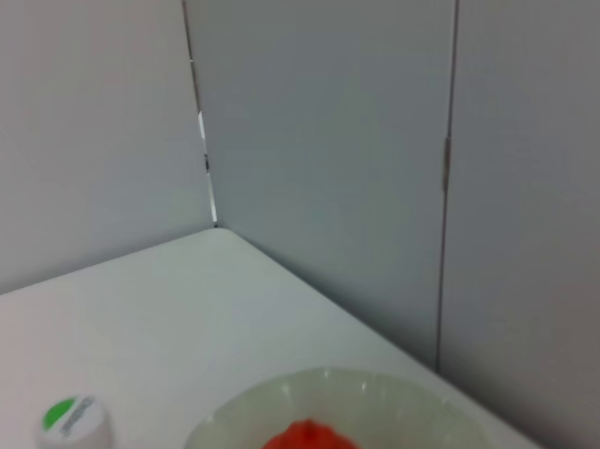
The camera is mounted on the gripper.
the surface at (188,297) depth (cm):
67.0
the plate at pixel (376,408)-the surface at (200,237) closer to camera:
plate at pixel (376,408)
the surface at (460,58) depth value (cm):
44.5
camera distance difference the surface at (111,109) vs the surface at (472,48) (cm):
29.4
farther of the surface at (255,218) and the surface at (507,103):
surface at (255,218)
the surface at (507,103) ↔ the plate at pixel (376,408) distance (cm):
24.0
